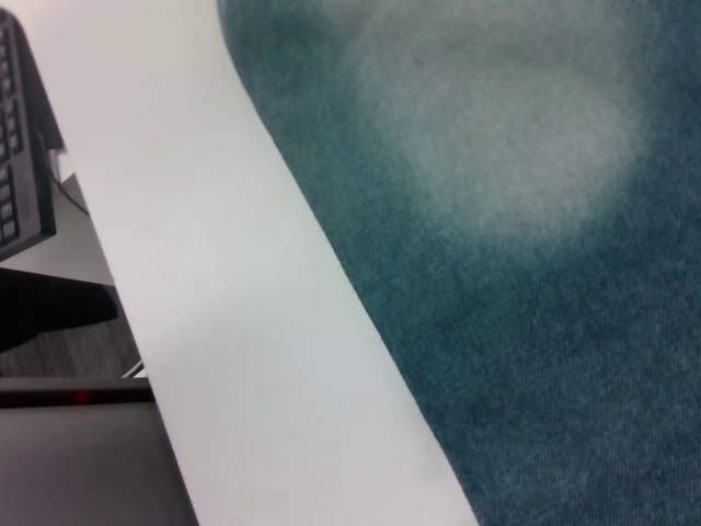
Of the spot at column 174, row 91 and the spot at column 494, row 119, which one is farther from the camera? spot at column 174, row 91
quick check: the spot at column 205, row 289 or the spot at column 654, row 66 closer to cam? spot at column 654, row 66
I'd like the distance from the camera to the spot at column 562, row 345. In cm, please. 21.0
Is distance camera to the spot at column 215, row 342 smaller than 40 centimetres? yes
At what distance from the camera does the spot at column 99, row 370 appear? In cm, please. 138.8
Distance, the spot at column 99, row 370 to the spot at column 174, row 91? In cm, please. 121.0
